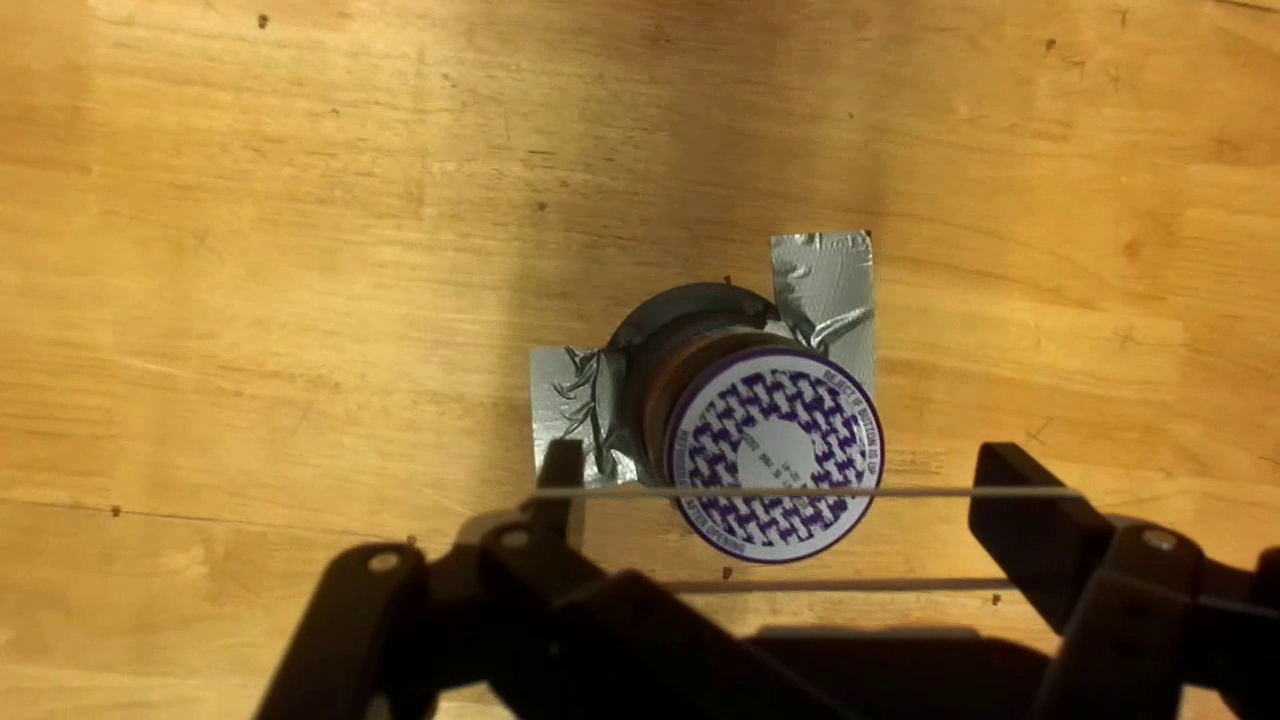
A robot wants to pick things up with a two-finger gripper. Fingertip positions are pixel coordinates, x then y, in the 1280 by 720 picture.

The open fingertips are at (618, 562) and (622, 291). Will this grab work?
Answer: No

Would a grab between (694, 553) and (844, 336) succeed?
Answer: Yes

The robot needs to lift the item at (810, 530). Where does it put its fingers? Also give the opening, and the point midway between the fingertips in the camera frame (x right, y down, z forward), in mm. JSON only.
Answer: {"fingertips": [[664, 535], [852, 341]], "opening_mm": 86, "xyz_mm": [37, 24, 234]}

